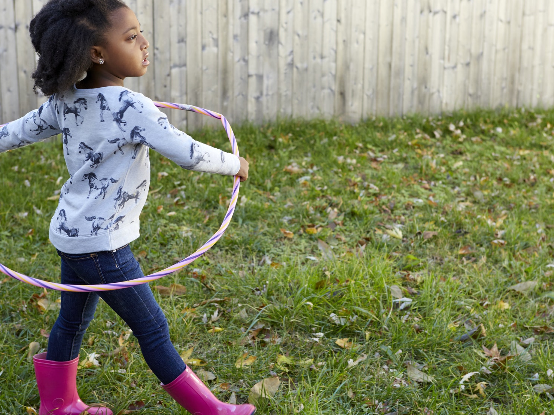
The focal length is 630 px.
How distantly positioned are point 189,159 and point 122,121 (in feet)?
0.76

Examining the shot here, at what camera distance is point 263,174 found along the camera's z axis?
4.88 m

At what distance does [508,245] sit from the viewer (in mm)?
3896

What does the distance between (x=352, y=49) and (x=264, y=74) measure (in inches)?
38.4

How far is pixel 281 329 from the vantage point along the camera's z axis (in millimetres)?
3010

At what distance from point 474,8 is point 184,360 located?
219 inches

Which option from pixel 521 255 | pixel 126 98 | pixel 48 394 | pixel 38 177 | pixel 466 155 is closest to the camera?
pixel 126 98

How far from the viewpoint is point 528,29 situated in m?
7.16

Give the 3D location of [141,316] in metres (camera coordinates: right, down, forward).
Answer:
(-0.46, 0.37, 2.13)

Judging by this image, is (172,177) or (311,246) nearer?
(311,246)

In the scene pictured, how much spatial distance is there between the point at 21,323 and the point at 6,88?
3.03 metres

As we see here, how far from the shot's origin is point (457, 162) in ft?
17.8

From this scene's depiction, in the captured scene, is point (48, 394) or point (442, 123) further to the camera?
point (442, 123)

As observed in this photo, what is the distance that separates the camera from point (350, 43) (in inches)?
250

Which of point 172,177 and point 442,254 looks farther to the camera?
point 172,177

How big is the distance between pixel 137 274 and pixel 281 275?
4.16 feet

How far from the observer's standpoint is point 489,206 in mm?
4529

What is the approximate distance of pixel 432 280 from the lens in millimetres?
3349

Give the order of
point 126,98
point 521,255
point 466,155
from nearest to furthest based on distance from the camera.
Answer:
1. point 126,98
2. point 521,255
3. point 466,155

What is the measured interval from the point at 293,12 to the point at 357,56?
0.83 meters

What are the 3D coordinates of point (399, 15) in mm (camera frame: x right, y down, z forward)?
(1271, -1983, 6472)

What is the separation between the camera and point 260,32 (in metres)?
5.97

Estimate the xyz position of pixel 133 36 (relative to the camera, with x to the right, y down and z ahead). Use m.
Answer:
(-0.45, -0.53, 1.94)
